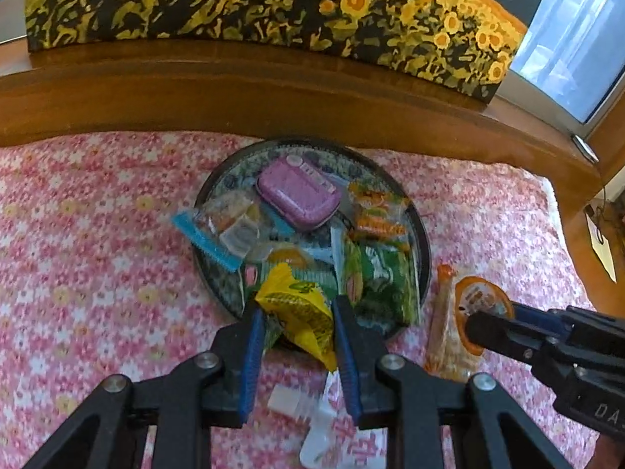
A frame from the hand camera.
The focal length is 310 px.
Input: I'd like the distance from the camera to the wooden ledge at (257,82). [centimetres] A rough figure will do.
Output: 20 centimetres.
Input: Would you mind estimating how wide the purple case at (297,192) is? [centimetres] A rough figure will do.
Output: 6 centimetres.
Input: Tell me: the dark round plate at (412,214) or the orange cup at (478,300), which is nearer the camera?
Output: The orange cup.
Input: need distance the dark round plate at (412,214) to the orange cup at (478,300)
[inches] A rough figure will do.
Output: 4 inches.
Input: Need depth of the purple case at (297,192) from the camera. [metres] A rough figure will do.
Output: 0.22 metres.
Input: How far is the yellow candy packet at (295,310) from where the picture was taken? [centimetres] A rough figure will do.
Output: 11 centimetres.
